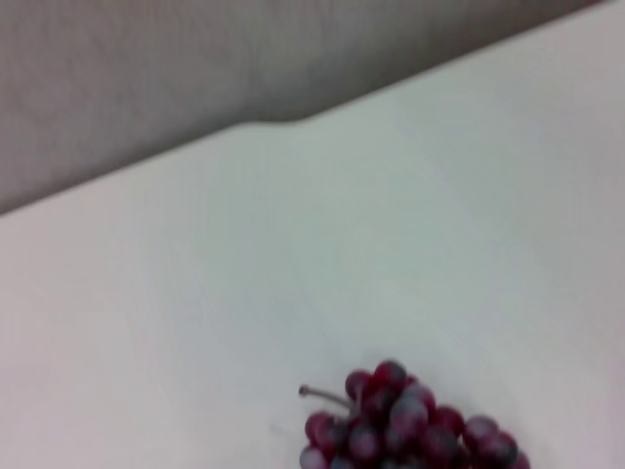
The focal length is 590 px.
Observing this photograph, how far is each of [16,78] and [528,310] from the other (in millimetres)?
366

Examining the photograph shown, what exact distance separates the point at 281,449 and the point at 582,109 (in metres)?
0.33

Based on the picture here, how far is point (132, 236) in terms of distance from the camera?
44.2 centimetres

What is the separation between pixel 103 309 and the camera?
1.344ft

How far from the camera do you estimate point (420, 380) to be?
1.140 feet

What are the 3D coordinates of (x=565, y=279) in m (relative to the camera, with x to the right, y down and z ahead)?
(0.160, 0.026, 0.370)

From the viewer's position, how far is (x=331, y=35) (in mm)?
464

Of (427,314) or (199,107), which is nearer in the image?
(427,314)

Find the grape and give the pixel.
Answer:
(410,425)

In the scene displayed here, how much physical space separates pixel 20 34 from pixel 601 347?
40.3cm

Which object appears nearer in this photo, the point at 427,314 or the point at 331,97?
the point at 427,314

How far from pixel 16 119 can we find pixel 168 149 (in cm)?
11.3

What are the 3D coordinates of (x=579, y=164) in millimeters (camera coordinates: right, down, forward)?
(190, -50, 418)

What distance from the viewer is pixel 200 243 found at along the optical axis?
1.408 feet

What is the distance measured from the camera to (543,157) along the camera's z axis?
42.6cm

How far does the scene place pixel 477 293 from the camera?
0.37m

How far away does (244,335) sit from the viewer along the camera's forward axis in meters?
0.38
